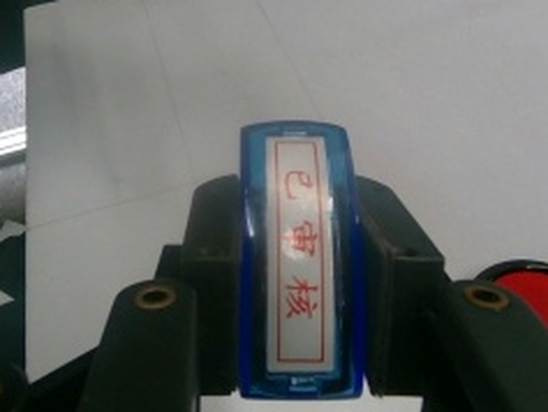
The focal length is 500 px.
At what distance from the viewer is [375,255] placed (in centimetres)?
8.0

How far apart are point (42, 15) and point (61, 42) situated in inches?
2.09

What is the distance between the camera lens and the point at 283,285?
3.31 inches

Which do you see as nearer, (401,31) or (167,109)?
(167,109)

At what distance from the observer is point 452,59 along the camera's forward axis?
0.363 meters

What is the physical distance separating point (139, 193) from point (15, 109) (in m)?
1.266

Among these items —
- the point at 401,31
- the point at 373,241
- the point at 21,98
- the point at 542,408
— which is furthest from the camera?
the point at 21,98

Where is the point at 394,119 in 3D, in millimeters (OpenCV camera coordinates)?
(78, -57, 332)

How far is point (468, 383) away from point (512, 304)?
16 millimetres

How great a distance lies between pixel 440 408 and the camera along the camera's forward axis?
0.242ft

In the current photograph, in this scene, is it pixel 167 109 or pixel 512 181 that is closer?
pixel 512 181

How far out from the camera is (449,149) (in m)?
0.314

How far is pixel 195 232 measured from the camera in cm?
8.4

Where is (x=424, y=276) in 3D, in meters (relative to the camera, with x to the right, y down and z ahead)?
(0.022, 0.010, 0.076)

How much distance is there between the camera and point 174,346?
0.199 ft

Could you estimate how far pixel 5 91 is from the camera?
55.58 inches

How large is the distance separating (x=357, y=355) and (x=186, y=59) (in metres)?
0.339

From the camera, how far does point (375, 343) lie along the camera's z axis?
0.266 ft

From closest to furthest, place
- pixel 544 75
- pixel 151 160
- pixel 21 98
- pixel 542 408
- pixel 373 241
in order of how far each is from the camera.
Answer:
pixel 542 408 → pixel 373 241 → pixel 151 160 → pixel 544 75 → pixel 21 98

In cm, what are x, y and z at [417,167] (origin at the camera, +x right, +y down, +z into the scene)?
(8.6, -2.3, 30.8)

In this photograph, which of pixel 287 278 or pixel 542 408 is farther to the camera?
pixel 287 278

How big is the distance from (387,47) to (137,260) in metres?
0.238

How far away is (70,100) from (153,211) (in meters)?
0.130
